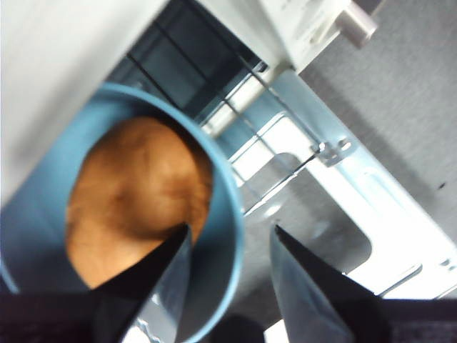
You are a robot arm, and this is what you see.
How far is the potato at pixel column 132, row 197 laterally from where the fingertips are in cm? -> 3.9 centimetres to the left
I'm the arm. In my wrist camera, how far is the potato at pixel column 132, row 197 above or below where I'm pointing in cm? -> 1.8 centimetres up
